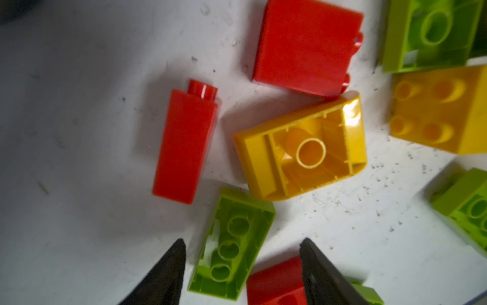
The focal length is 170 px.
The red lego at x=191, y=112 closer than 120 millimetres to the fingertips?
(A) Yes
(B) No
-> A
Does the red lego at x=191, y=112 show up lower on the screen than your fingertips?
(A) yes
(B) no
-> B
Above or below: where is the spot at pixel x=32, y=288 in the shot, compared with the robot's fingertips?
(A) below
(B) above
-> A
